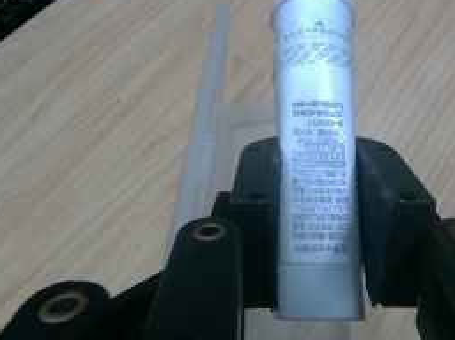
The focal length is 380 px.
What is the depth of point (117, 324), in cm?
6.4
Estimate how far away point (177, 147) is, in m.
0.25
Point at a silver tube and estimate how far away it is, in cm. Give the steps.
Location: (316, 133)
Edge pixels: (280, 153), (354, 152)
Apparent size = √((354 - 280)² + (153 - 152)²) = 74 px
Physical size ≈ 1.9 cm
Distance from the camera = focal length × physical size / apparent size = 380 × 1.9 / 74 = 9.8 cm
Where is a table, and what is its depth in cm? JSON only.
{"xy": [45, 124], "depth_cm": 28.8}
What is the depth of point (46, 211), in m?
0.24
